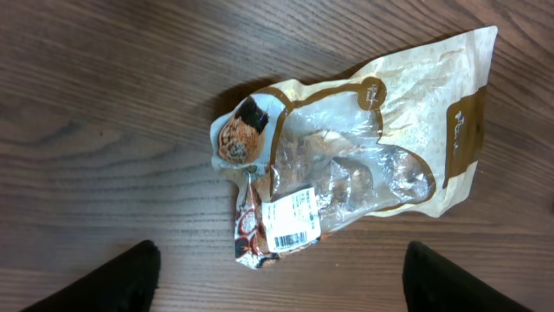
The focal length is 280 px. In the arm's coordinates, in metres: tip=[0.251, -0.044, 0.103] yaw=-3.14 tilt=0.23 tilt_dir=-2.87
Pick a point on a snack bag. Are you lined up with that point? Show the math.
Snack bag: pixel (339, 151)
Where the gripper would land: (245, 157)
Error right in the image ≈ 0.067 m
Error up in the image ≈ -0.004 m
Image right, in the arm's axes = (cos(yaw), sin(yaw)) = (cos(-3.14), sin(-3.14)) = (-1.000, -0.002)
Image up, in the arm's axes = (-sin(yaw), cos(yaw)) = (0.002, -1.000)
Move = error right × image right + error up × image up = 0.067 × (-1.000, -0.002) + (-0.004) × (0.002, -1.000) = (-0.067, 0.004) m
Goal = tip + move = (0.251, -0.044) + (-0.067, 0.004) = (0.184, -0.040) m
Distance to move = √((-0.067)² + 0.004²) = 0.067 m
Lined up (within 0.02 m)? 0.067 ≥ 0.02, so no
